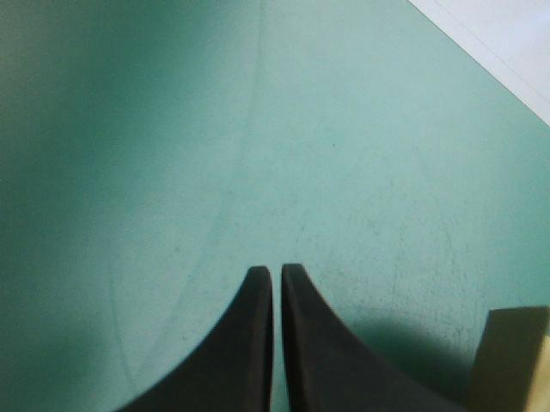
What distance separates the point at (54,103) from the camera? I'd say 25.8 cm.
Answer this for the image: the point at (450,303) closer to the camera than the point at (175,95)? Return a boolean. False
I need to know if the point at (375,317) is closer than 20 cm to the camera. Return a boolean. False
What's the length of the vector from the point at (175,95) to the point at (450,303)? That's roughly 29.2 cm.
In this picture, how far from the camera is the point at (390,372)? I'd estimate 6.8 cm.
Report the point-to-point distance between the point at (436,225) and the point at (375,317). I get 12.7 cm.
